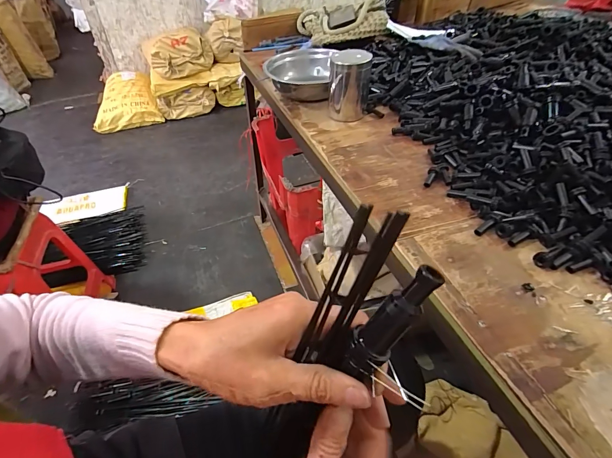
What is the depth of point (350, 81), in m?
0.633
